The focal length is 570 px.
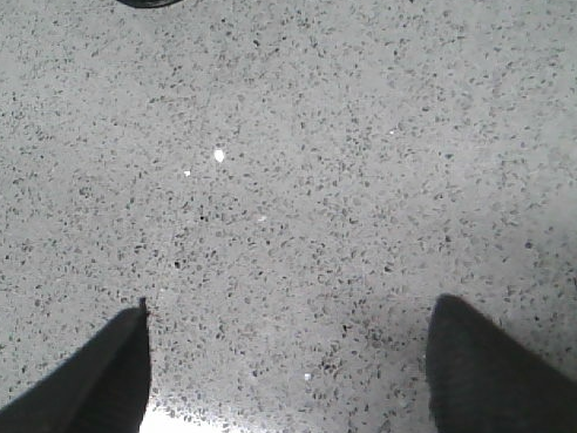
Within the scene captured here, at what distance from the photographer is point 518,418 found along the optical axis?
0.251ft

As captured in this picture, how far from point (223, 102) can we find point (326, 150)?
0.202ft

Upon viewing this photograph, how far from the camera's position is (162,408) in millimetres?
252

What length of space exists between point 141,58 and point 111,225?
0.309 ft

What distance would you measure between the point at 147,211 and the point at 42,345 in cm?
7.8

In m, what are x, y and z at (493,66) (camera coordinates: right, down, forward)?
(0.092, -0.067, 0.255)

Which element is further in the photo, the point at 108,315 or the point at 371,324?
the point at 108,315

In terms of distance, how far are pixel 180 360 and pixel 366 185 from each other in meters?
0.11

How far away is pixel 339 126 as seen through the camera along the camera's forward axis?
267mm

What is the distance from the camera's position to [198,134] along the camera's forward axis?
0.29 metres

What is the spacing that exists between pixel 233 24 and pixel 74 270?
5.88 inches

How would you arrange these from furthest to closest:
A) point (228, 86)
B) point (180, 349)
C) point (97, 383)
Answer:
point (228, 86)
point (180, 349)
point (97, 383)

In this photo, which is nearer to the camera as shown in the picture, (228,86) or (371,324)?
(371,324)

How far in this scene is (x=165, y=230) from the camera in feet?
0.91

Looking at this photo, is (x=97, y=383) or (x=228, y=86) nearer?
(x=97, y=383)

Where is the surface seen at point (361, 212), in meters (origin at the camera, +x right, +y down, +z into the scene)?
(0.032, -0.002, 0.253)

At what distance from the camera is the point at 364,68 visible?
0.27 metres

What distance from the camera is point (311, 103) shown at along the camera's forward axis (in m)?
0.28

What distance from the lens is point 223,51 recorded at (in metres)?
0.30

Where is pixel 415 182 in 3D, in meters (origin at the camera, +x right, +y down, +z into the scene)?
(0.056, -0.015, 0.250)

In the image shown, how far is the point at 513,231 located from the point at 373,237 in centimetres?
5.6

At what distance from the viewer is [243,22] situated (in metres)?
0.30

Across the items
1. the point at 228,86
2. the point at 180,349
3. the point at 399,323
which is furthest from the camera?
the point at 228,86
